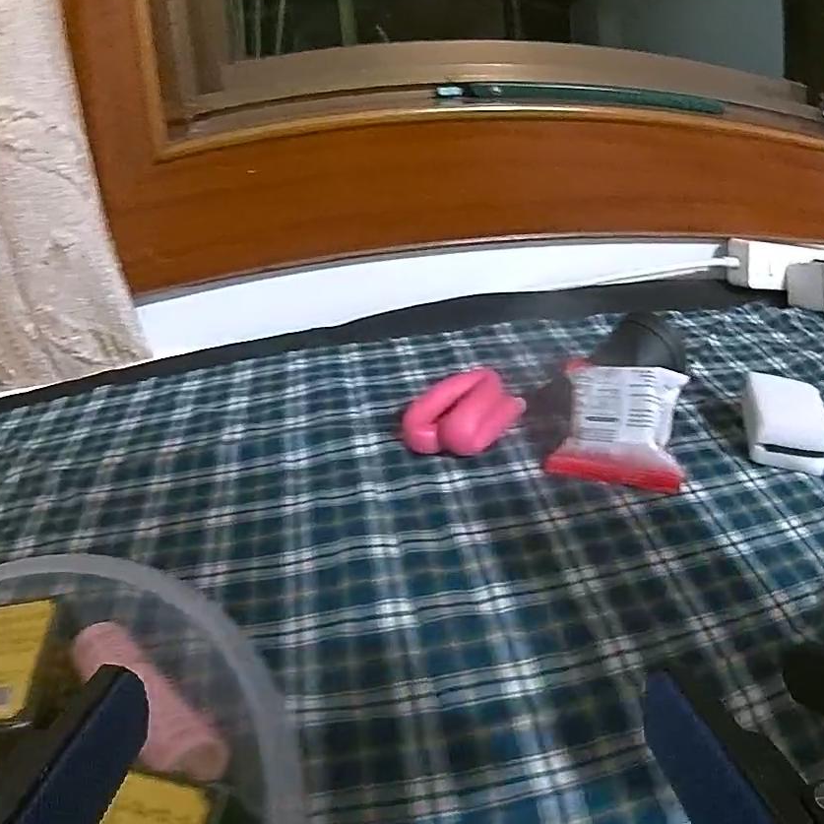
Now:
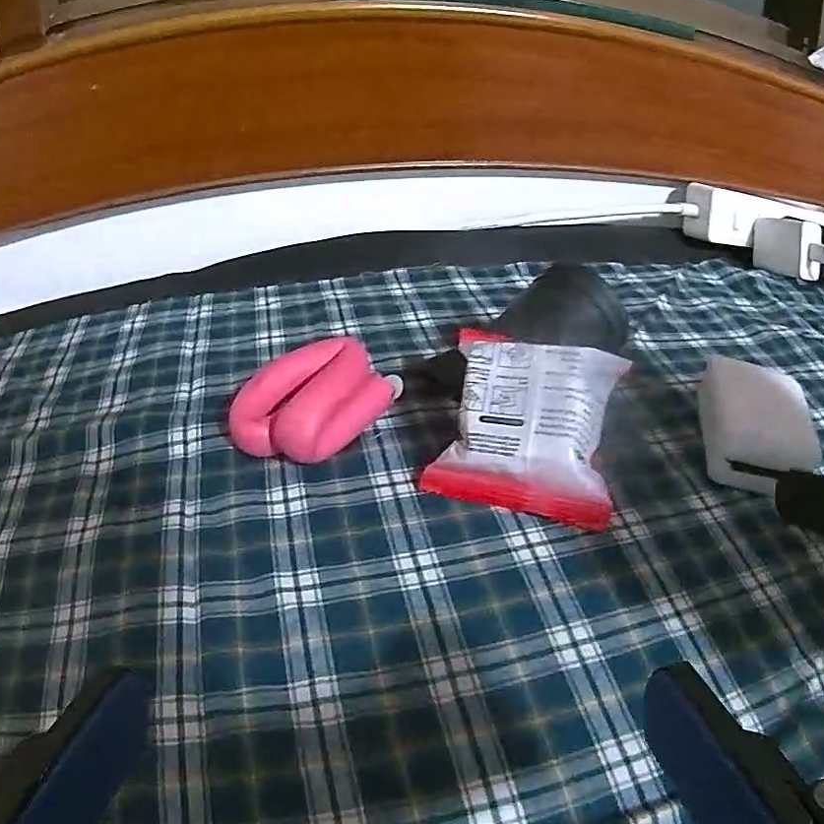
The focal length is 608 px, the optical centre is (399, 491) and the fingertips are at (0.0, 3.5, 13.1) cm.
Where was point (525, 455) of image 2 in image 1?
[620, 441]
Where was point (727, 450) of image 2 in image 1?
[762, 438]
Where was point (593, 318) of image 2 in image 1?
[660, 350]
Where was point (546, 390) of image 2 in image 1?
[631, 397]
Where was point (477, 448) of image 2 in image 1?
[587, 438]
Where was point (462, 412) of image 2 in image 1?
[572, 417]
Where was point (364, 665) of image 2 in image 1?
[522, 575]
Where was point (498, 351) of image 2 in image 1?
[596, 373]
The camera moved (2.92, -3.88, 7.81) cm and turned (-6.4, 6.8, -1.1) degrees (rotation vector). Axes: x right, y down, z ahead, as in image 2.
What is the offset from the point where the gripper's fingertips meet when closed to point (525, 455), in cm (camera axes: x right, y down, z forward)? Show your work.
Same point in image 1: (620, 441)
Lens distortion: small
Without the rotation = (620, 441) rotated by (6.4, -6.8, 1.1) degrees = (545, 378)
Parallax in y = 378 - 455 = -77 px
Pixels from centre = 378 - 491 = -113 px
Depth = (focal length * move down - pixels from centre * move ahead) / parallax = (608 * (-3.88) - (-113) * 7.81) / (-77) = (-2359.04 - (-882.53)) / (-77) = -1476.51 / (-77) = 19.2 cm
Right of the camera = (x - centre x) * depth / focal length = (525 - 399) * 19.2 / 608 = 4.0 cm
Down from the camera = (y - centre y) * depth / focal length = (455 - 491) * 19.2 / 608 = -1.1 cm
From the fingertips = (right, down, depth) - fingertips = (4.0, -1.1, 19.2) - (0.0, 3.5, 13.1) = (4.0, -4.6, 6.1) cm
Between the fingers? no
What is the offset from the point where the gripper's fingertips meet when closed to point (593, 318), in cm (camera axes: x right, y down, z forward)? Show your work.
Same point in image 1: (660, 350)
Lens distortion: too large to triangulate
Depth by eye ≈ 22.1 cm
Right of the camera ≈ 7.5 cm
Down from the camera ≈ -6.7 cm
From the fingertips = (right, down, depth) - fingertips = (7.5, -6.7, 22.1) - (0.0, 3.5, 13.1) = (7.5, -10.2, 9.0) cm
Between the fingers? no
